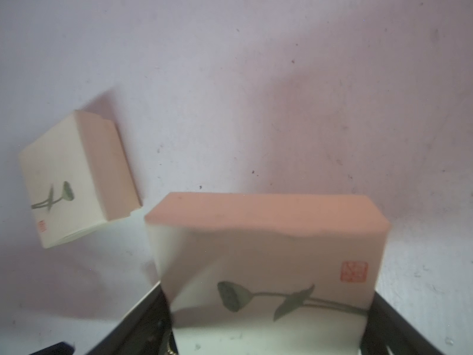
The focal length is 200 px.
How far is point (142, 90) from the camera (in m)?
0.185
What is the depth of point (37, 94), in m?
0.227
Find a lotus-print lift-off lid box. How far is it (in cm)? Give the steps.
Pixel: (79, 182)
Edges: (58, 122), (93, 230)
Apparent size = sqrt((93 - 58)^2 + (230 - 122)^2) = 114 px
Actual size: about 9.1 cm
Distance = focal length * actual size / apparent size = 200 * 9.1 / 114 = 16.0 cm
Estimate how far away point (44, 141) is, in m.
0.176
